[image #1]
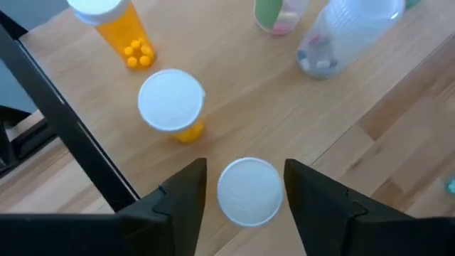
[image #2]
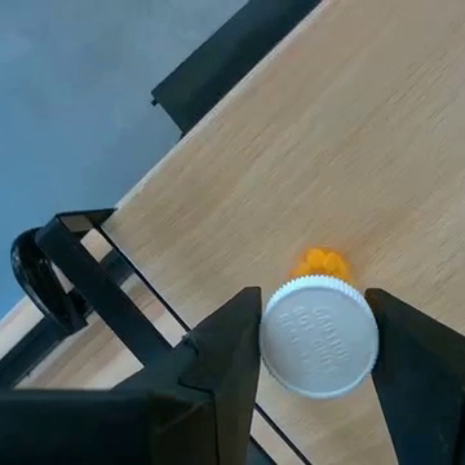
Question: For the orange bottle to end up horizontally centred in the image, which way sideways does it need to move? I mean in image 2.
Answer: Left.

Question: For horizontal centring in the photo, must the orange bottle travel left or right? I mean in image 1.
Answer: Right.

